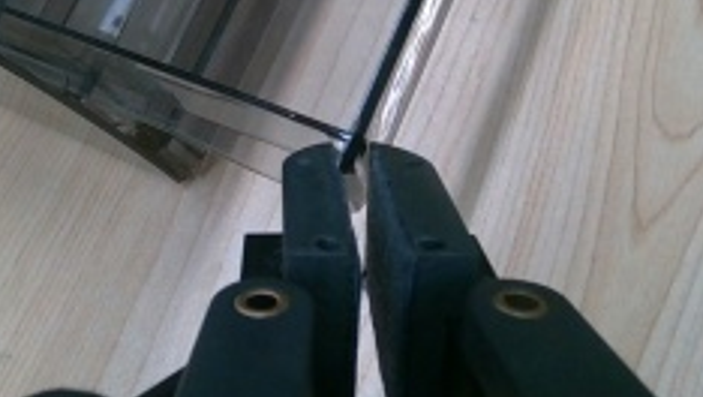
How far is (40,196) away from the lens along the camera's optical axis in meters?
0.209

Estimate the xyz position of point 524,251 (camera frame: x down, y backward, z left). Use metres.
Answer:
(0.015, -0.194, -0.049)

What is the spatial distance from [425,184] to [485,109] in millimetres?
115

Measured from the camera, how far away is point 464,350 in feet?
0.252

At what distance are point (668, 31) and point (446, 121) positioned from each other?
7.2 centimetres

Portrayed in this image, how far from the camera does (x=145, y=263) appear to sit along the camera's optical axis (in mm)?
202

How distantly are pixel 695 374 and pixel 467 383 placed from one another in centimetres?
13.3

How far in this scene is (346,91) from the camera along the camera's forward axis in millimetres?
208

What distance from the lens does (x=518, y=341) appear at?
0.068 metres

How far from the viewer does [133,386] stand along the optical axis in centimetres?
19.4

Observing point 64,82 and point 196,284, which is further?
point 196,284

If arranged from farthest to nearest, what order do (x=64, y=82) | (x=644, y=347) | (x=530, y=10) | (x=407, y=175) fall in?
1. (x=530, y=10)
2. (x=644, y=347)
3. (x=64, y=82)
4. (x=407, y=175)

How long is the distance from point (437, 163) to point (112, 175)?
0.343ft

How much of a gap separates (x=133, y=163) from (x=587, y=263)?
14.1 cm

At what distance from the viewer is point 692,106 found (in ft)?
0.652

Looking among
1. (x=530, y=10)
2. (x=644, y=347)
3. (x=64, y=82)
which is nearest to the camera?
(x=64, y=82)

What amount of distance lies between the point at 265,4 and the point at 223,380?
0.574ft

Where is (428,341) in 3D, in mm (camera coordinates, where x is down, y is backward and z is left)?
(17, -81, -9)

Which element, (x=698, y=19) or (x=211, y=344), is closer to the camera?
(x=211, y=344)

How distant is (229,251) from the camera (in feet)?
0.657

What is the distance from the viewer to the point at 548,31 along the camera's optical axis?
20.7 cm

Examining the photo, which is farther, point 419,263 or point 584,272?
point 584,272

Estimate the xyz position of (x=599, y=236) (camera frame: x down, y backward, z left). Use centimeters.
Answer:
(1.0, -19.3, -6.9)
